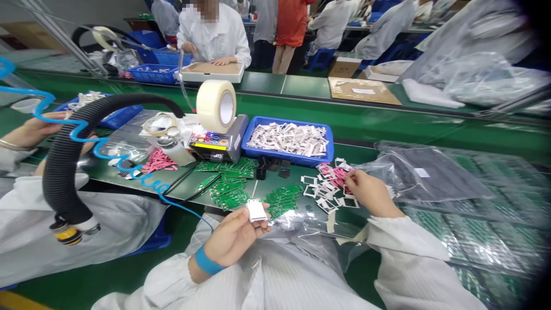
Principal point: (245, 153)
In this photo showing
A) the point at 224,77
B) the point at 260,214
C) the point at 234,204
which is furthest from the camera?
the point at 224,77

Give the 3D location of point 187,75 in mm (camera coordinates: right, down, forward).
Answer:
(-280, -498, 648)

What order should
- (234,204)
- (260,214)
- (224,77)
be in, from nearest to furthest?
1. (260,214)
2. (234,204)
3. (224,77)

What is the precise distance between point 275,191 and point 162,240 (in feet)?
3.305

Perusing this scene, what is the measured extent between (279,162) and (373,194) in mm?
218

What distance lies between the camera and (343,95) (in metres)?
0.690

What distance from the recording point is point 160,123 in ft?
1.215

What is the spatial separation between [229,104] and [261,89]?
1.582 metres

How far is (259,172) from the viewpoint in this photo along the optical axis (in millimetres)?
377

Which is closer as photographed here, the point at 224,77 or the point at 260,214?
the point at 260,214

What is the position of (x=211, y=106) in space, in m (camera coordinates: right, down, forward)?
(-0.060, -0.106, 0.233)

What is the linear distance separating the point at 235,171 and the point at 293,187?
0.561 feet

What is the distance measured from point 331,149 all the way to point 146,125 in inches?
20.52

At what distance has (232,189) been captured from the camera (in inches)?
14.02

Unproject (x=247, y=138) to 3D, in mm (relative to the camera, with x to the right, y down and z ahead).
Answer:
(5, -58, 407)

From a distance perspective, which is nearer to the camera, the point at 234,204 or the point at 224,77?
the point at 234,204

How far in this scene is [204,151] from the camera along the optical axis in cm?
35.0

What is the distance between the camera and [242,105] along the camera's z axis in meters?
0.873

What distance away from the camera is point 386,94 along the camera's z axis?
27.47 inches

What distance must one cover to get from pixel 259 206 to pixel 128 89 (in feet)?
4.458

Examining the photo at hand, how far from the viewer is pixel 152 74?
0.739 metres

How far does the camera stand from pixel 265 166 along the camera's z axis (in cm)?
38.2
